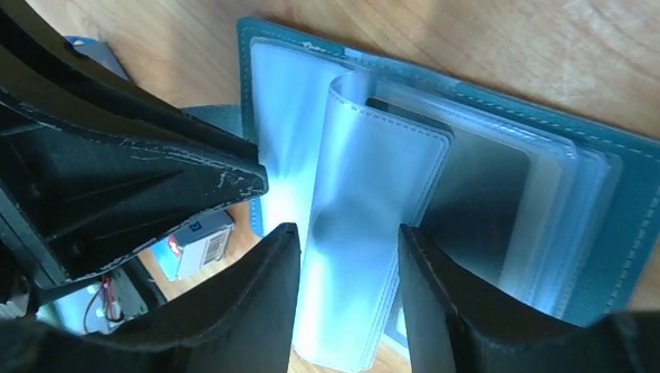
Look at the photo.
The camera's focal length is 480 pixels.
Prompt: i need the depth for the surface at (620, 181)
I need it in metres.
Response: Approximately 0.109 m.

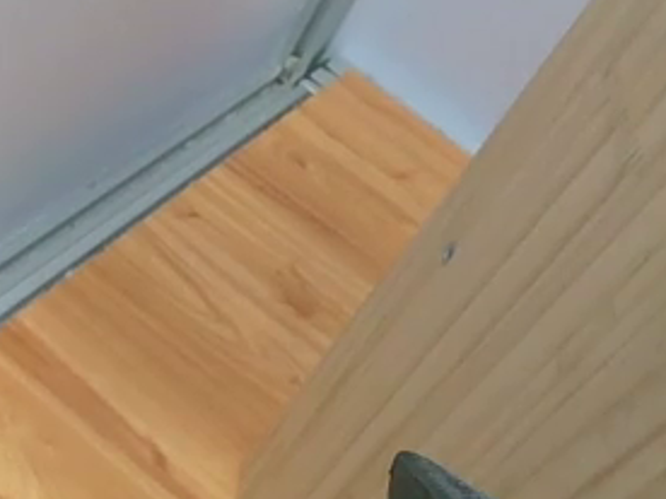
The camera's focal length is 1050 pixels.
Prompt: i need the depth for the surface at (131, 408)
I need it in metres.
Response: Approximately 0.551 m.

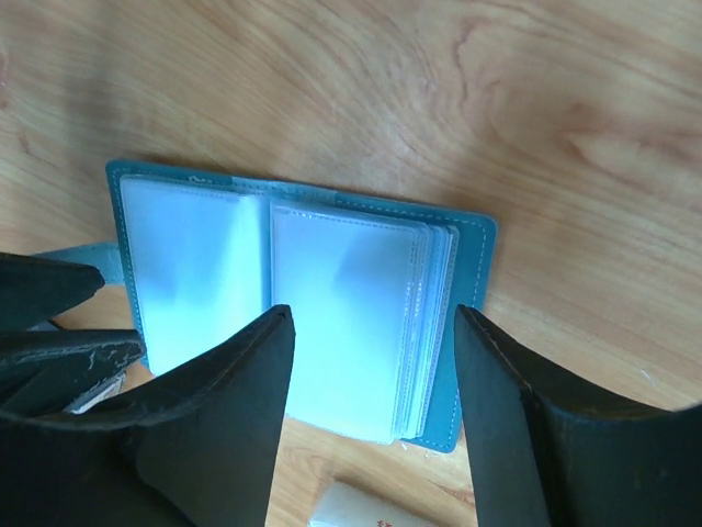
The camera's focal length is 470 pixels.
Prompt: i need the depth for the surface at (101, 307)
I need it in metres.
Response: Approximately 0.248 m.

